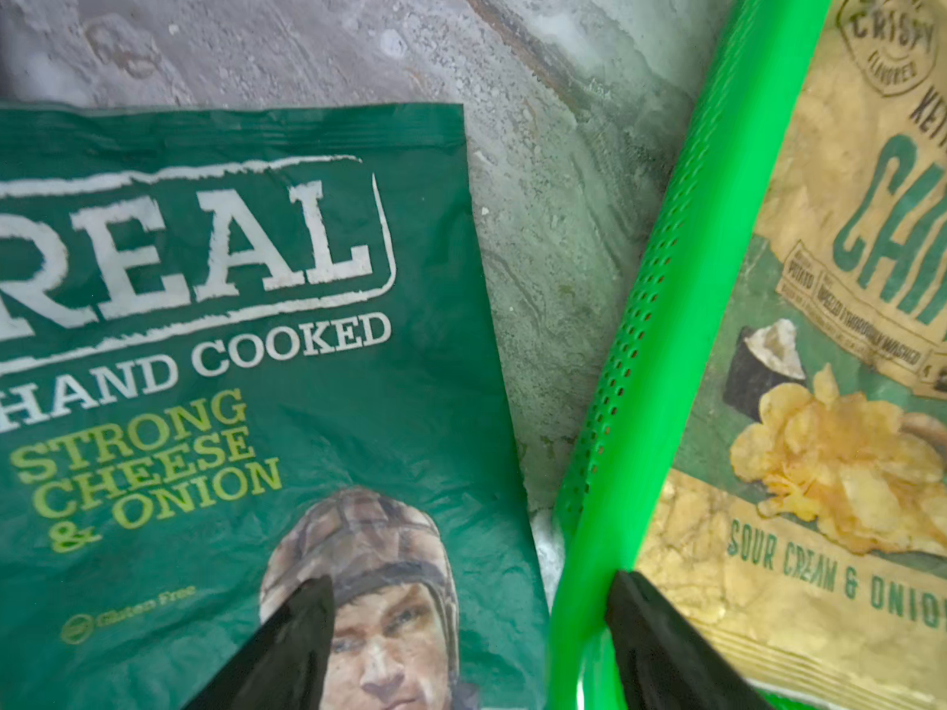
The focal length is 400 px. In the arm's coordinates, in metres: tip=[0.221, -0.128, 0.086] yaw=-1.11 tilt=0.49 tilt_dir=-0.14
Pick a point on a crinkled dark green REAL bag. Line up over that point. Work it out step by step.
Crinkled dark green REAL bag: at (211, 418)
Where the gripper would land: (423, 485)
Offset right in the image ≈ -0.073 m
Offset up in the image ≈ 0.030 m
Image right, in the arm's axes = (cos(yaw), sin(yaw)) = (cos(-1.11), sin(-1.11)) = (0.445, -0.896)
Image up, in the arm's axes = (-sin(yaw), cos(yaw)) = (0.896, 0.445)
Move = offset right × image right + offset up × image up = -0.073 × (0.445, -0.896) + 0.030 × (0.896, 0.445) = (-0.006, 0.079) m
New position = tip + move = (0.221, -0.128) + (-0.006, 0.079) = (0.215, -0.049) m
Length of the move = √((-0.006)² + 0.079²) = 0.079 m
Already lined up (within 0.02 m)? 0.079 ≥ 0.02, so no
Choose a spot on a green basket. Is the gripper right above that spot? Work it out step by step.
Green basket: at (656, 344)
Where the gripper would land: (423, 485)
Offset right in the image ≈ 0.047 m
Offset up in the image ≈ 0.055 m
Image right, in the arm's axes = (cos(yaw), sin(yaw)) = (cos(-1.11), sin(-1.11)) = (0.445, -0.896)
Image up, in the arm's axes = (-sin(yaw), cos(yaw)) = (0.896, 0.445)
Move = offset right × image right + offset up × image up = 0.047 × (0.445, -0.896) + 0.055 × (0.896, 0.445) = (0.070, -0.018) m
New position = tip + move = (0.221, -0.128) + (0.070, -0.018) = (0.291, -0.146) m
Length of the move = √(0.070² + (-0.018)²) = 0.072 m
Lined up (within 0.02 m)? 0.072 ≥ 0.02, so no
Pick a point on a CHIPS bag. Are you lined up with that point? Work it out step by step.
CHIPS bag: at (846, 545)
Where the gripper would land: (423, 485)
Offset right in the image ≈ 0.180 m
Offset up in the image ≈ -0.030 m
Image right, in the arm's axes = (cos(yaw), sin(yaw)) = (cos(-1.11), sin(-1.11)) = (0.445, -0.896)
Image up, in the arm's axes = (-sin(yaw), cos(yaw)) = (0.896, 0.445)
Move = offset right × image right + offset up × image up = 0.180 × (0.445, -0.896) + (-0.030) × (0.896, 0.445) = (0.053, -0.175) m
New position = tip + move = (0.221, -0.128) + (0.053, -0.175) = (0.274, -0.303) m
Length of the move = √(0.053² + (-0.175)²) = 0.183 m
Lined up (within 0.02 m)? 0.183 ≥ 0.02, so no
